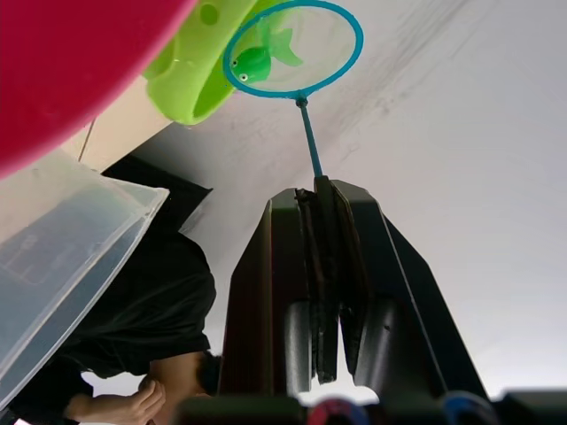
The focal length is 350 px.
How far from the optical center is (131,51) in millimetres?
90

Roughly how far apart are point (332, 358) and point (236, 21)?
129 millimetres

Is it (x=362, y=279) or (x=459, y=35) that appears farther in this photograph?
(x=459, y=35)

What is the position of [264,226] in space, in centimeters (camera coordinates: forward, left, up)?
(7.3, 0.4, -0.3)

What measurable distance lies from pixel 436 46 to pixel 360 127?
219mm

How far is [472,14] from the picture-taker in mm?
641

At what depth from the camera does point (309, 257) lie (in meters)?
0.069

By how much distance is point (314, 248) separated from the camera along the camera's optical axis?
72 mm

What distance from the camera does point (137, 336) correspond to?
33.22 inches

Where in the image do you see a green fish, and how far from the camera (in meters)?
(252,60), 0.160 meters

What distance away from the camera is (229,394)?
6.0 cm

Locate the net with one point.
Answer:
(292, 49)

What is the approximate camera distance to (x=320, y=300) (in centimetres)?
6.6

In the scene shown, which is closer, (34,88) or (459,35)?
(34,88)

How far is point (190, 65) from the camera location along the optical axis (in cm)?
14.8

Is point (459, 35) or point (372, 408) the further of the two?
point (459, 35)

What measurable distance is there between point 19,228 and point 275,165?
835 millimetres

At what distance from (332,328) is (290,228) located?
22 millimetres

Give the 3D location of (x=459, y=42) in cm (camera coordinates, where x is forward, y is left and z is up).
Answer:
(66.2, -33.9, 32.2)
